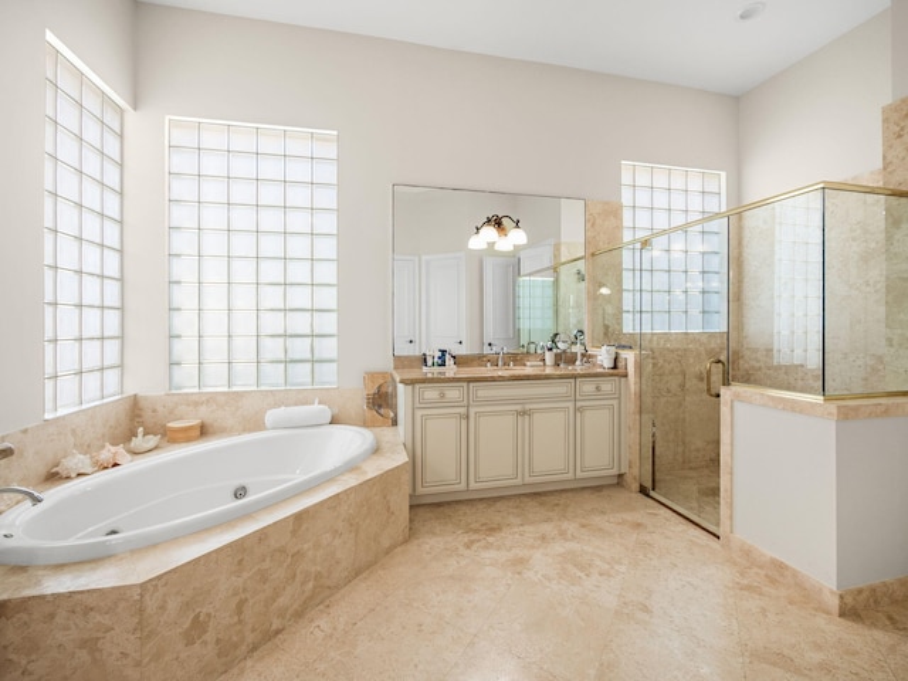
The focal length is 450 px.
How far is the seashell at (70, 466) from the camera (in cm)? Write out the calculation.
Edge pixels: (51, 472), (93, 461)
Real span ≈ 19.6 cm
Span in pixels = √((93 - 51)² + (472 - 461)²) = 43 px
Distance = focal length · real span / span in pixels = 450 · 19.6 / 43 = 205.1 cm
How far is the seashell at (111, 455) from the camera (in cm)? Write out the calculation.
Edge pixels: (92, 463), (127, 451)
Real span ≈ 18.2 cm
Span in pixels = √((127 - 92)² + (463 - 451)²) = 37 px
Distance = focal length · real span / span in pixels = 450 · 18.2 / 37 = 221.4 cm
